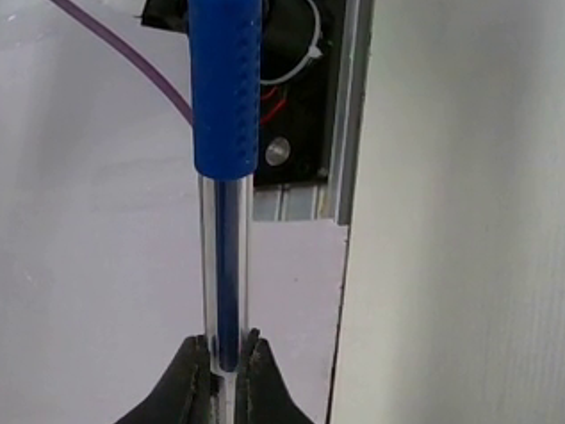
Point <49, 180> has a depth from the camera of 66 centimeters.
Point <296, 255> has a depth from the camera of 46 centimeters.
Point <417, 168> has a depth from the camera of 43 centimeters.
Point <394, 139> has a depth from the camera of 44 centimeters.
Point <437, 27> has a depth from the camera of 44 centimeters.
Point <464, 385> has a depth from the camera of 37 centimeters.
